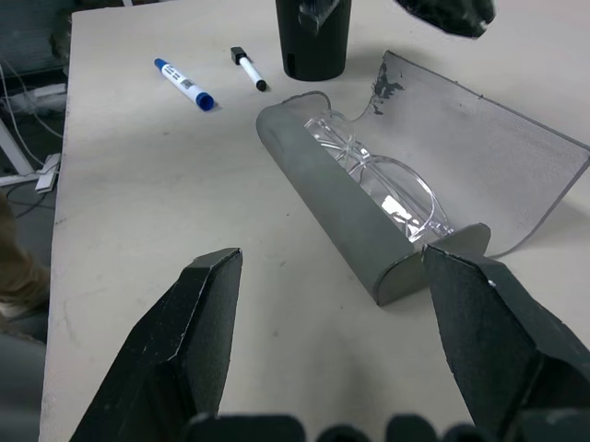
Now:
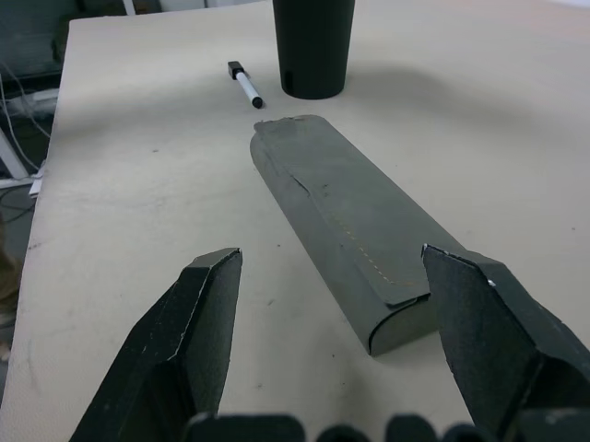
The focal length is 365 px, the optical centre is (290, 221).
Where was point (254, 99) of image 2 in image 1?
[258, 82]
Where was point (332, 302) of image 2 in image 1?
[339, 261]
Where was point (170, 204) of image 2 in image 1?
[183, 181]
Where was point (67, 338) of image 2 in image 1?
[98, 299]
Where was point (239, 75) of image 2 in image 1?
[242, 60]
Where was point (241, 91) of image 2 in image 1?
[245, 75]
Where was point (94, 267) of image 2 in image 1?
[117, 238]
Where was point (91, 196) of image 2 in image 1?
[109, 176]
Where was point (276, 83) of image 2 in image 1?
[278, 66]
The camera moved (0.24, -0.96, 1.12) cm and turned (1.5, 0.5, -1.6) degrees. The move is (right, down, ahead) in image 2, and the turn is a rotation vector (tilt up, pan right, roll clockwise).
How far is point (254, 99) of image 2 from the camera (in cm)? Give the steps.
In image 1: (258, 82)
Lens distortion: small
With the camera's turn undone = (258, 82) rotated by (-1.5, -0.5, 1.6) degrees = (259, 92)
Disparity in y = 92 - 99 = -7 px, too small to triangulate
Estimated depth ≈ 26.0 cm
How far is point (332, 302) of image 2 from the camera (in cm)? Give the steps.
In image 1: (339, 261)
Lens distortion: small
With the camera's turn undone = (339, 261) rotated by (-1.5, -0.5, 1.6) degrees = (335, 272)
Disparity in y = 272 - 302 = -30 px
Pixels from centre = 272 - 221 = 51 px
Depth = (focal length × move down - pixels from centre × move ahead) / disparity = (365 × (-0.96) - 51 × 1.12) / (-30) = (-350.4 - 57.12) / (-30) = -407.52 / (-30) = 13.6 cm
